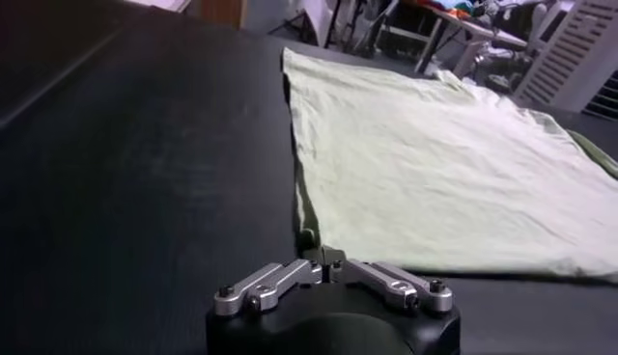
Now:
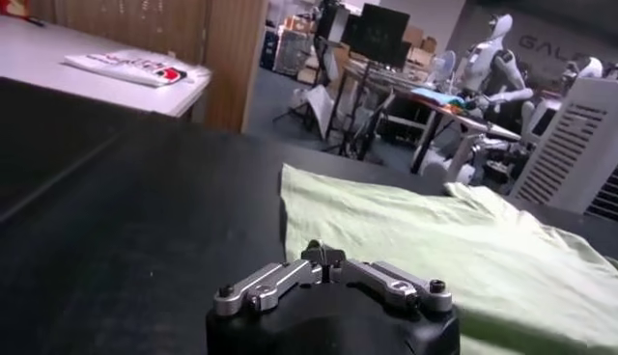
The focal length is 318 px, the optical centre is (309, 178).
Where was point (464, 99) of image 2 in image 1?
[473, 4]
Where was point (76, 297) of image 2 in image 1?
[126, 143]
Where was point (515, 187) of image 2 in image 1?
[513, 97]
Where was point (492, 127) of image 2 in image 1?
[499, 33]
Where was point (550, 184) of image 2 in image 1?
[549, 92]
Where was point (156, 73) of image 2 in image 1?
out of view
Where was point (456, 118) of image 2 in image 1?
[461, 24]
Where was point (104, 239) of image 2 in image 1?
[136, 106]
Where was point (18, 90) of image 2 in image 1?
out of view
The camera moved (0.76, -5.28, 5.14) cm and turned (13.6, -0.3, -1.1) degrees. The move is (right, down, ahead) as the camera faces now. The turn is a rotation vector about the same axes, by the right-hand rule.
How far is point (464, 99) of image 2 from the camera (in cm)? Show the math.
Match in image 1: (473, 4)
Lens distortion: small
Corrected for the turn = (473, 4) rotated by (-13.6, 0.3, 1.1) degrees = (462, 95)
Shift in y = 95 - 99 = -4 px, too small to triangulate
Depth ≈ 272.9 cm
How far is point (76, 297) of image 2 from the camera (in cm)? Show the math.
Match in image 1: (126, 143)
Lens distortion: small
Corrected for the turn = (126, 143) rotated by (-13.6, 0.3, 1.1) degrees = (128, 215)
Shift in y = 215 - 297 = -82 px
Pixels from centre = 215 - 178 = 37 px
Depth = (focal length × move down - pixels from centre × move ahead) / shift = (318 × (-5.28) - 37 × 5.14) / (-82) = (-1679.04 - 190.18) / (-82) = -1869.22 / (-82) = 22.8 cm
